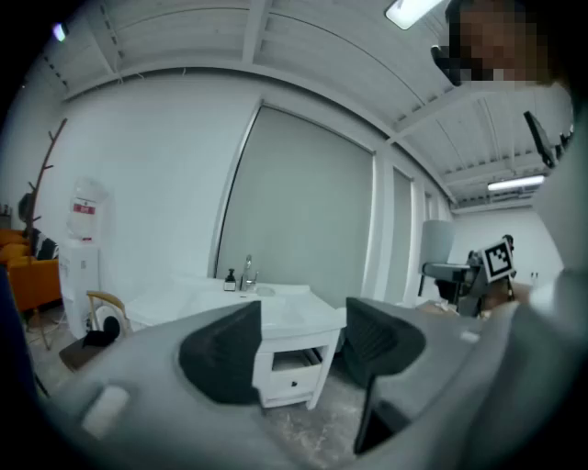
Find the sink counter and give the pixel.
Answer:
[286, 307]

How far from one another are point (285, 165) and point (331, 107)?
1.03 metres

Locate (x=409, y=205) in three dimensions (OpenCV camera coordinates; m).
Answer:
(1.988, -0.509, 2.032)

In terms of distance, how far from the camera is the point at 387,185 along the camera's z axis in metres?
1.63

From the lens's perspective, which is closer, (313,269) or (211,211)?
(211,211)

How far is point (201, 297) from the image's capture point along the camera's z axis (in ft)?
2.27

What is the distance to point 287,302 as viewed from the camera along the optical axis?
893 mm

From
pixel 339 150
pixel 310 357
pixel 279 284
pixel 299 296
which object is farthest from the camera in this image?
pixel 339 150

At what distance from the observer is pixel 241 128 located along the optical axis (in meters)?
0.98

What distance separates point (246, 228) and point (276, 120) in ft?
4.05

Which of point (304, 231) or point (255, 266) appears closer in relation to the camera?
point (255, 266)

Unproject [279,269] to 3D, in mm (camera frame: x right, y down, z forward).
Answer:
(-153, 322, 1221)

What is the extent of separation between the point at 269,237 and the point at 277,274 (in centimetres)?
34.8

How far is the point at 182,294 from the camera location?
2.160 ft

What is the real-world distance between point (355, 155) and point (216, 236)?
190.1cm

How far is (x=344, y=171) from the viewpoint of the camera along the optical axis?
1553mm

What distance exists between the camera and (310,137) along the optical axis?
4.663 ft

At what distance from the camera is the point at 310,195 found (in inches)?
54.05
